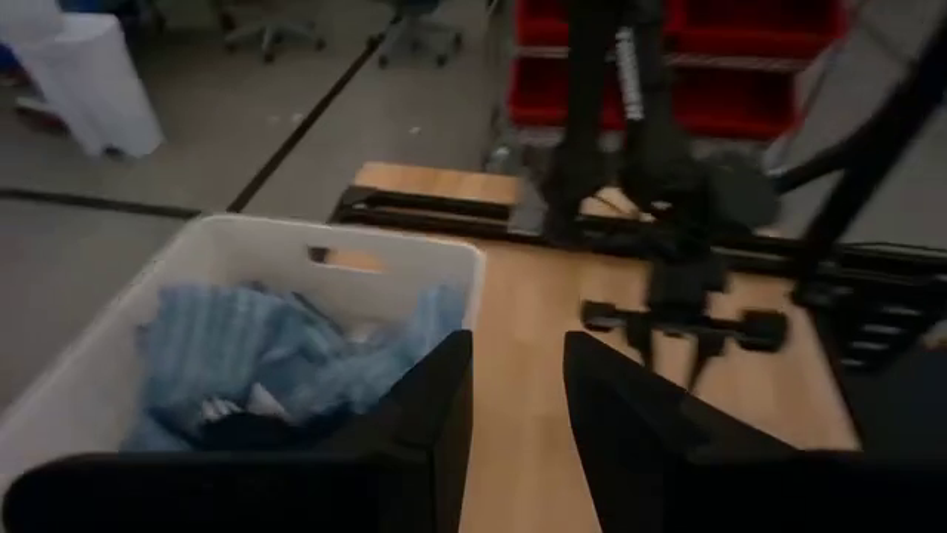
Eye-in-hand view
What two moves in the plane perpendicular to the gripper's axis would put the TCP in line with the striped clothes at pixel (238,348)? Shift 8.3 in to the left and 5.5 in down.
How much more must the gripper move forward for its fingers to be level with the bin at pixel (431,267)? Still 12.7 in.
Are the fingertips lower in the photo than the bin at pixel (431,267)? Yes.
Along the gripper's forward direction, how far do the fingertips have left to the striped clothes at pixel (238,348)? 10.0 in from the fingertips.
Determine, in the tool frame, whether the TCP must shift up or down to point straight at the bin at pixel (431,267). For pointing at the bin at pixel (431,267), the required vertical shift in gripper coordinates is down.
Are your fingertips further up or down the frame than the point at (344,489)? The fingertips are further up in the frame.
